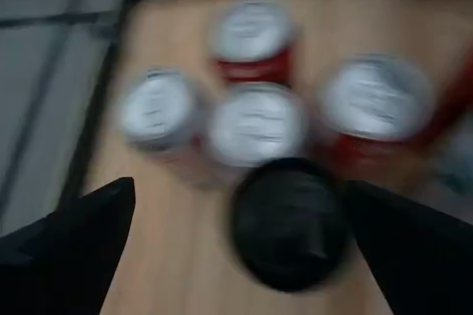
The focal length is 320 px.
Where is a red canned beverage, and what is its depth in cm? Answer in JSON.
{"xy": [252, 31], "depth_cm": 21.1}
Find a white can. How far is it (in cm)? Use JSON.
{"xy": [256, 132], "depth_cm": 18.5}
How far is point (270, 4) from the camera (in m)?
0.213
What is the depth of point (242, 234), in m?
0.134
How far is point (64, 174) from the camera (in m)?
0.334
